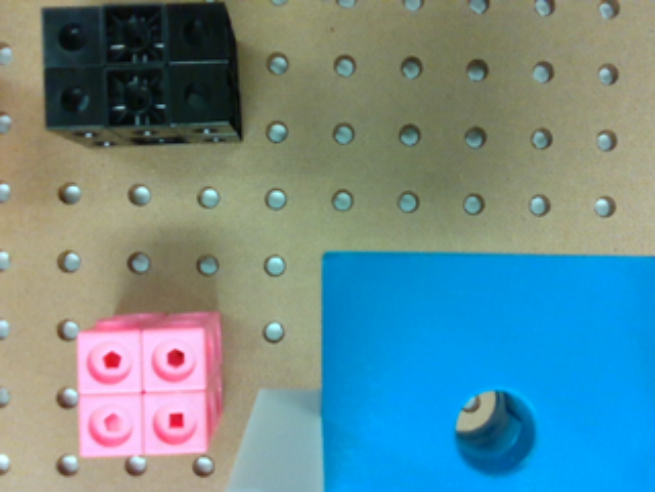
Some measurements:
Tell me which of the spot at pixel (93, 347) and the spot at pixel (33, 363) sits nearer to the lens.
Going with the spot at pixel (93, 347).
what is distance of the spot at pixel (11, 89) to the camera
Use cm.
The depth is 23.3 centimeters.
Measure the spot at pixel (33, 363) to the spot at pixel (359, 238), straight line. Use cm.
Best guess: 13.0 centimeters.
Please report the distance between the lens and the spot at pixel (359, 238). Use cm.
The camera is 23.9 centimeters from the spot at pixel (359, 238).
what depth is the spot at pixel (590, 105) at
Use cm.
About 24.3 centimeters.
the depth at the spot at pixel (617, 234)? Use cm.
24.4 centimeters from the camera.
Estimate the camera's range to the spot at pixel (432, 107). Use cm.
Roughly 24.0 centimeters from the viewpoint.
